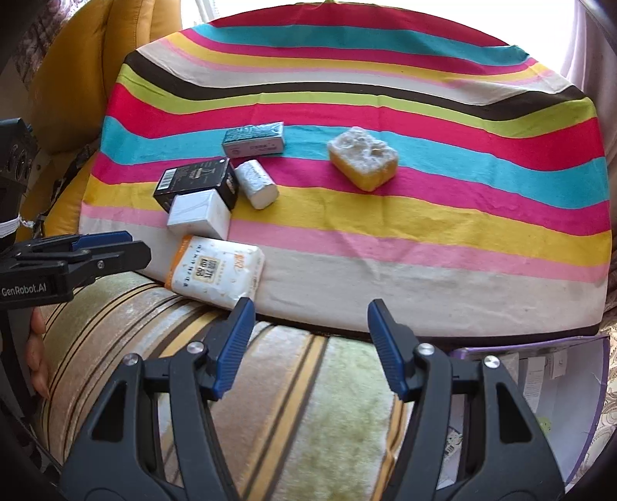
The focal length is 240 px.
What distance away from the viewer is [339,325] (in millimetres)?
169

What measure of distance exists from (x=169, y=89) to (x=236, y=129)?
0.912 ft

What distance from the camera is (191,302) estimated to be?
18.2 centimetres

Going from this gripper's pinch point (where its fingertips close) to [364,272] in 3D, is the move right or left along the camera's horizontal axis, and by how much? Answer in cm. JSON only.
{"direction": "right", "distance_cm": 4.0}

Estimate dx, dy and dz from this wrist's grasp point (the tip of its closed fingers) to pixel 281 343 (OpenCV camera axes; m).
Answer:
(-0.022, 0.033, 0.019)

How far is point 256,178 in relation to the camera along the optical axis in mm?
207

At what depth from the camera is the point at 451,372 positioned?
0.197 ft

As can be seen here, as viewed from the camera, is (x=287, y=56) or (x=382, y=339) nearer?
(x=382, y=339)

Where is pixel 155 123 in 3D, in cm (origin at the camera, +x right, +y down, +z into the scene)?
(-29.3, -21.8, 33.5)

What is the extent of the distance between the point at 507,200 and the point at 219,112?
437mm

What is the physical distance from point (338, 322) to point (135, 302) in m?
0.174

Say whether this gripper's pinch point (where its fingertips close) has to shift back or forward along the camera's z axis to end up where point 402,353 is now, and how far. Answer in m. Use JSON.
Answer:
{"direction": "back", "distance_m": 0.055}

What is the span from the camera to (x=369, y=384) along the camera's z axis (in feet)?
0.409

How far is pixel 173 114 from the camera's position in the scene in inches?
13.81

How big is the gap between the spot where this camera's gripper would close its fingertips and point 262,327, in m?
0.060

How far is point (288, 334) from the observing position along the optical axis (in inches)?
6.32

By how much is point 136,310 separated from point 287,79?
434mm

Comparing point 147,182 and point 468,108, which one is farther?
point 468,108

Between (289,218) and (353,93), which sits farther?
(353,93)

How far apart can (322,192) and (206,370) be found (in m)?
0.187

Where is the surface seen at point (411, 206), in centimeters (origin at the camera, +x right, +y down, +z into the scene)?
(9.3, -3.1, 20.7)

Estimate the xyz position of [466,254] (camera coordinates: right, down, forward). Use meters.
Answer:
(0.138, 0.013, 0.181)

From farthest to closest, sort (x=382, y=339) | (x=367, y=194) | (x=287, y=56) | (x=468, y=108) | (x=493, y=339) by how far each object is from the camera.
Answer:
(x=287, y=56) → (x=468, y=108) → (x=367, y=194) → (x=493, y=339) → (x=382, y=339)

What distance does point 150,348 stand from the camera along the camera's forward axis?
0.402 feet

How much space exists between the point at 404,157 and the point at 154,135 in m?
0.413

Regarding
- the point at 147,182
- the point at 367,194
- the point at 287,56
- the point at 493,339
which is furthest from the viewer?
the point at 287,56

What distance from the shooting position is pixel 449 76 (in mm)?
348
